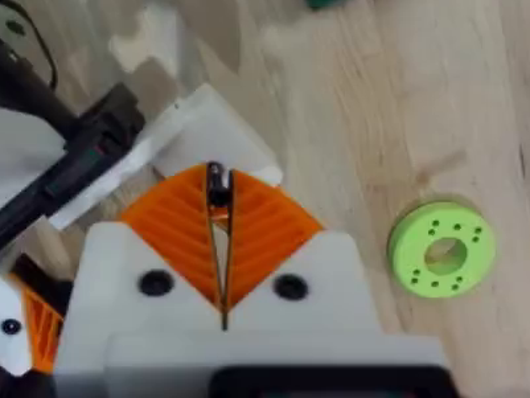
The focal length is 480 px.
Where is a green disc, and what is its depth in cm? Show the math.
Location: (442, 247)
Endpoints: (398, 278), (484, 221)
Apparent size = sqrt((484 - 398)^2 + (278 - 221)^2) = 103 px
Physical size: about 8.6 cm
Depth = focal length * physical size / apparent size = 480 * 8.6 / 103 = 40.1 cm
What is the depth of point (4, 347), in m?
0.24
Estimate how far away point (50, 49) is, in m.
0.37
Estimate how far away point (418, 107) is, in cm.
39.4
